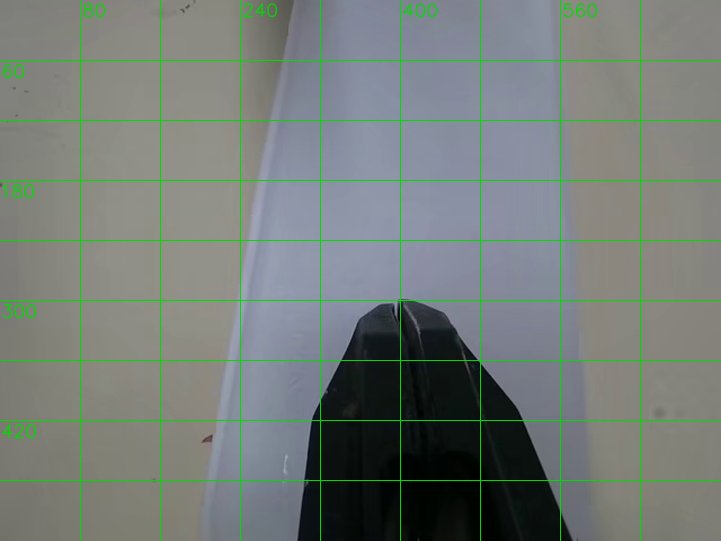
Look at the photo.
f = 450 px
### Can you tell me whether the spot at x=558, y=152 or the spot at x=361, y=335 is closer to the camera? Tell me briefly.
The spot at x=361, y=335 is closer.

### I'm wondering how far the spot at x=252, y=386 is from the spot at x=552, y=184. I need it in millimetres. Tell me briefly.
Just about 100 millimetres.

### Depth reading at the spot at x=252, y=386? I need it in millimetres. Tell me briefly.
About 99 millimetres.

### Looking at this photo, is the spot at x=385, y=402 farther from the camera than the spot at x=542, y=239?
No.

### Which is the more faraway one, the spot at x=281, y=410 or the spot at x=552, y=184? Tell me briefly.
It would be the spot at x=552, y=184.

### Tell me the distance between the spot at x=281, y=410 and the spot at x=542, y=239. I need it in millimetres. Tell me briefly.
I'd say 79 millimetres.

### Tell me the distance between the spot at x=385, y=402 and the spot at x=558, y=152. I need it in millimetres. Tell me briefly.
I'd say 108 millimetres.

